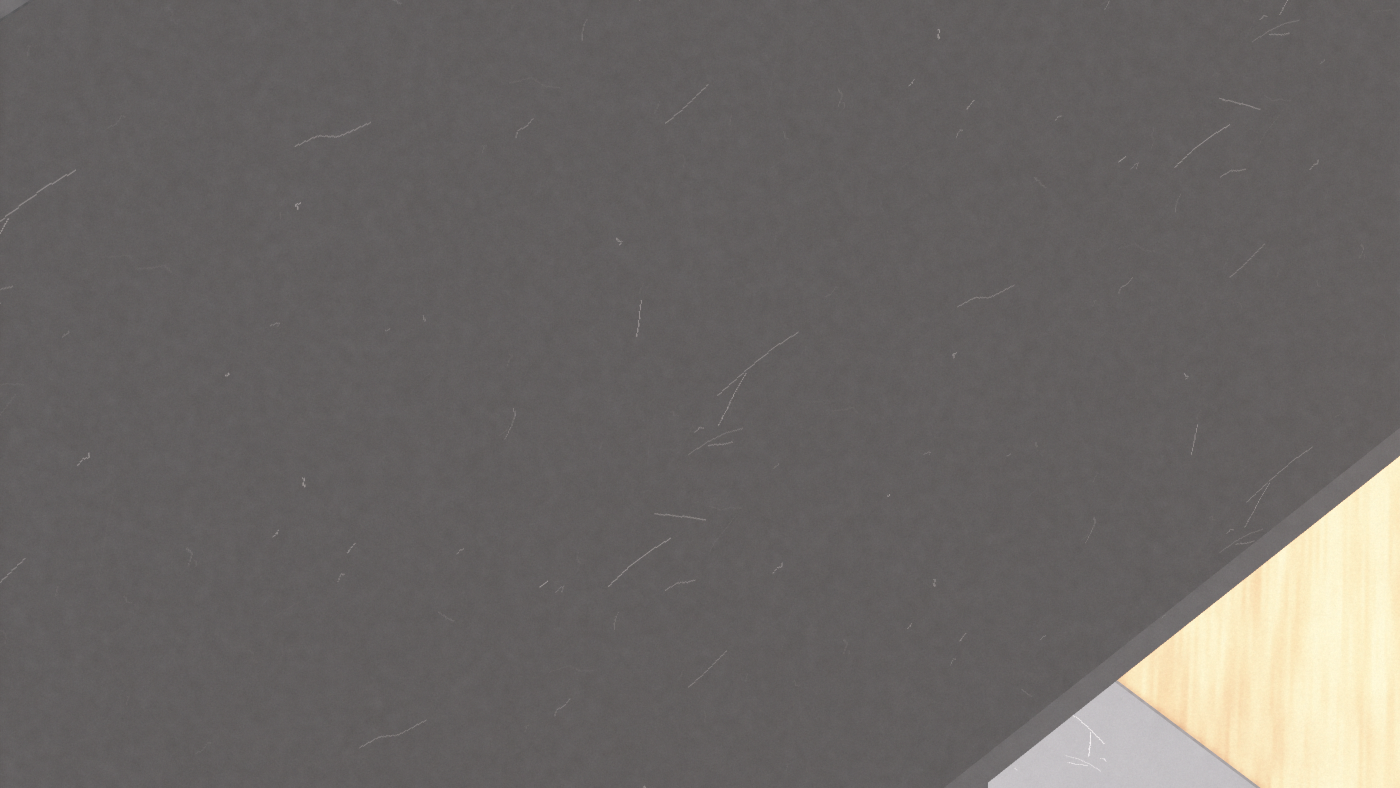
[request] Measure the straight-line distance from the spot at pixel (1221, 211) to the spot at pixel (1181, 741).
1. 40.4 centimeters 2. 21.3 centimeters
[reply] 2. 21.3 centimeters
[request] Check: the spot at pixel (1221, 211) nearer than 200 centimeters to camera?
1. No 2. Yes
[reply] 2. Yes
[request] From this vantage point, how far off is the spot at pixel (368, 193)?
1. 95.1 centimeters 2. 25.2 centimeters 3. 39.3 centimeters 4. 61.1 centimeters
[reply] 1. 95.1 centimeters
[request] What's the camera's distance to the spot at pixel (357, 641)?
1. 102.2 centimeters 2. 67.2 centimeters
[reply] 1. 102.2 centimeters
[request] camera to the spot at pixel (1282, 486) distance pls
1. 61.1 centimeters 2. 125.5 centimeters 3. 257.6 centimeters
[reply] 2. 125.5 centimeters
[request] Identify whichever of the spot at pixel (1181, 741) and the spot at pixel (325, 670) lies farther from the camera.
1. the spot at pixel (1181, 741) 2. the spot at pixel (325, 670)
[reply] 1. the spot at pixel (1181, 741)
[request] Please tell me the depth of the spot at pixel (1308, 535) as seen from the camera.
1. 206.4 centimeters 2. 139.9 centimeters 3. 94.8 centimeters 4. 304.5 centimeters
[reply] 2. 139.9 centimeters
